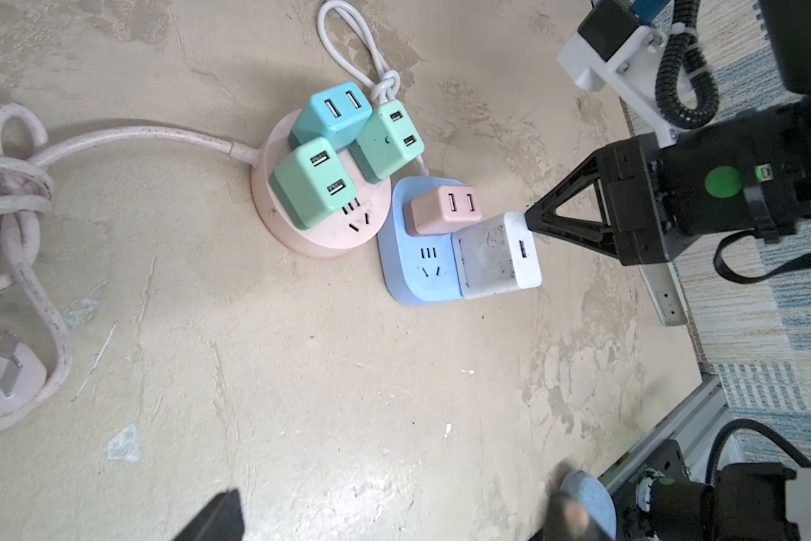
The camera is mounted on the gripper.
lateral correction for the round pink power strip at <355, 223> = Left
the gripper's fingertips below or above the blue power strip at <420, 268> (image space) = Below
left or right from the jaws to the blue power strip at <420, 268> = Right
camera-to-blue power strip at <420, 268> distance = 31.9 centimetres
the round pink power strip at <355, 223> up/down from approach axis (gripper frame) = 3.7 centimetres down
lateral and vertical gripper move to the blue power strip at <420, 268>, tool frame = 2.3 centimetres right; 7.7 centimetres down
